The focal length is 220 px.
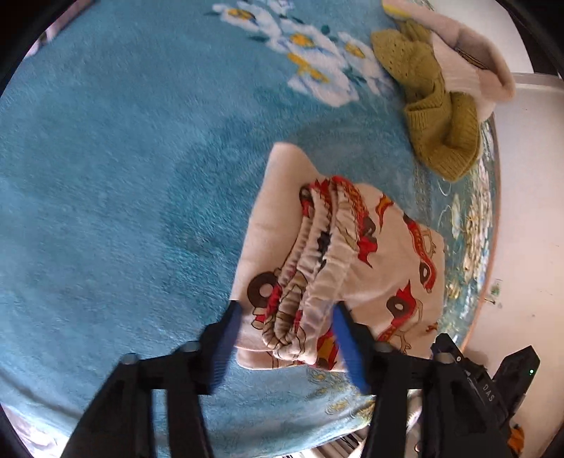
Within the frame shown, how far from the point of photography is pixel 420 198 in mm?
226

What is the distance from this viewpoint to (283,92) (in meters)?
0.130

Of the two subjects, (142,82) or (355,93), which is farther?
(355,93)

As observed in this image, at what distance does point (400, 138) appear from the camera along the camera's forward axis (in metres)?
0.195

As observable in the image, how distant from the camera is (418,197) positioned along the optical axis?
223 mm

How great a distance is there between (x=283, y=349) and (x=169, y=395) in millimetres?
77

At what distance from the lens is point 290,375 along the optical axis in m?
0.168

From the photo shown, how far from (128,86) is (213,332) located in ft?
0.500

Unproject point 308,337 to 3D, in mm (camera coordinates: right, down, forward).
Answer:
(15, 55, 116)

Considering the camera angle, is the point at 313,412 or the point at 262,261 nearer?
the point at 262,261

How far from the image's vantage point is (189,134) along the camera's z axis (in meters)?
0.109

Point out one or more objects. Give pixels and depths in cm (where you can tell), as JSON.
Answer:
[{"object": "printed pants", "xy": [337, 253], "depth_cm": 11.8}, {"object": "teal flowered blanket", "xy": [123, 175], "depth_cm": 9.4}, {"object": "olive knitted garment", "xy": [436, 116]}, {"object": "elastic waistband", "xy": [317, 253], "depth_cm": 12.0}]

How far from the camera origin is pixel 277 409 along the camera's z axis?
172mm

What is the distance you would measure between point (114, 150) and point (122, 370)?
0.114 metres

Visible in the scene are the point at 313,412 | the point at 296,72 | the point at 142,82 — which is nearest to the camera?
the point at 142,82

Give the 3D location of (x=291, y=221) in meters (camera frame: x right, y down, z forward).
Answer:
(0.005, -0.012, 0.124)

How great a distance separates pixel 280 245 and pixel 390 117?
189 millimetres

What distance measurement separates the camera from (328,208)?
0.123 metres
